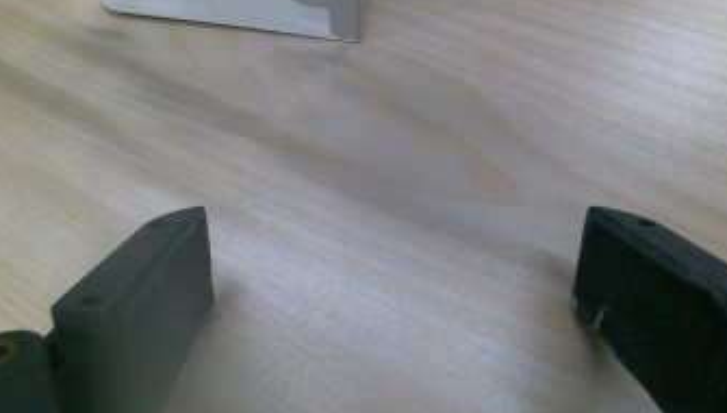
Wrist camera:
- Which has the larger distance to the camera, pixel (100, 66) or pixel (64, 264)? Reply in plain English.
- I'd go with pixel (100, 66).
- How far into the scene is pixel (673, 170), counting from the camera? Report lengths in inches. Reply in plain English.
- It's 4.8 inches away.
- Could you figure out which of pixel (228, 296) and pixel (506, 118) is farther away? Reply in plain English.
- Pixel (506, 118), it's more distant.
- how far away is pixel (228, 296) from pixel (673, 170)
Report lengths in inches. Reply in plain English.
- Just about 4.5 inches.
